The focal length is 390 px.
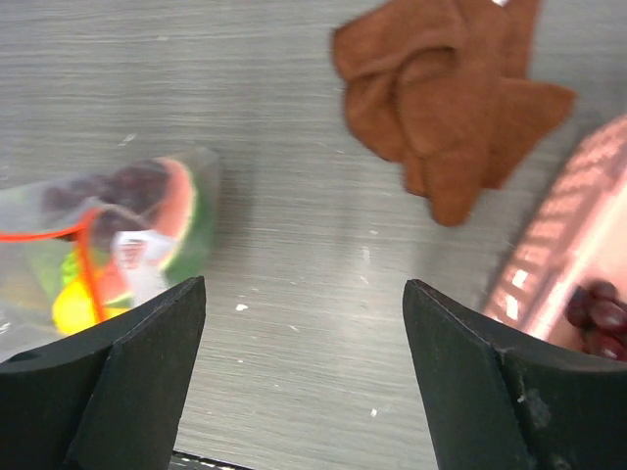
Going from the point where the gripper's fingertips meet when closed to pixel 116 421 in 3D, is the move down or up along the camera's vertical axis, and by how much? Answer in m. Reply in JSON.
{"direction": "down", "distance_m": 0.021}

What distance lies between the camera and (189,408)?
45.9 centimetres

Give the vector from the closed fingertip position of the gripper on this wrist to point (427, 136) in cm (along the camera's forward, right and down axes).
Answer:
(19.8, 11.0, -11.1)

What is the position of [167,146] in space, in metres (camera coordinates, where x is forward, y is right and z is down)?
(0.443, -0.163, -0.108)

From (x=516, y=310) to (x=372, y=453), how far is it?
24.3 centimetres

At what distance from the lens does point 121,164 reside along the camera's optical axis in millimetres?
458

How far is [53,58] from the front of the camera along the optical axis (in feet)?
1.538

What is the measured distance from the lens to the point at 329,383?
0.420m

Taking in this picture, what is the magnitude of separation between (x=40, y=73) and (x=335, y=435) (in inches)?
22.04

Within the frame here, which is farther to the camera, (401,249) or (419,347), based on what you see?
(401,249)

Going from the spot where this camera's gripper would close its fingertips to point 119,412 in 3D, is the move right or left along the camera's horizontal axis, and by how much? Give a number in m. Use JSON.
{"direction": "left", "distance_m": 0.039}

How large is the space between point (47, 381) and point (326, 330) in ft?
1.212

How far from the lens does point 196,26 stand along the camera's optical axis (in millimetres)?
427

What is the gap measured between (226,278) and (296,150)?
163 mm

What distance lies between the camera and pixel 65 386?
0.065 metres

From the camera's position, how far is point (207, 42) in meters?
0.425

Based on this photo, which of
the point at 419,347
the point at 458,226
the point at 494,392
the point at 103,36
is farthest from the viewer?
the point at 103,36

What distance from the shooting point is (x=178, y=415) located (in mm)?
122

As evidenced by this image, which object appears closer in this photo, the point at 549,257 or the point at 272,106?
the point at 549,257

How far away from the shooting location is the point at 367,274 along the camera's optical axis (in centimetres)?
40.4

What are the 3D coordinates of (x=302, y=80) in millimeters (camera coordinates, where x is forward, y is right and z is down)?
(405, -6, -168)

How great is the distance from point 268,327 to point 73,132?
0.338 meters

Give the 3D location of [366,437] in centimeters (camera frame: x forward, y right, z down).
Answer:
(41.5, 6.4, 21.5)

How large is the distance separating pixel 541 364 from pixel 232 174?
1.301 ft

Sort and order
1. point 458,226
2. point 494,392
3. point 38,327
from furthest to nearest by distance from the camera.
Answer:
point 38,327 > point 458,226 > point 494,392

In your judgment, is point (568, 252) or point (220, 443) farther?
point (220, 443)

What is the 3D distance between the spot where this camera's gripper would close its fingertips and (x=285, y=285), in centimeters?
27.7
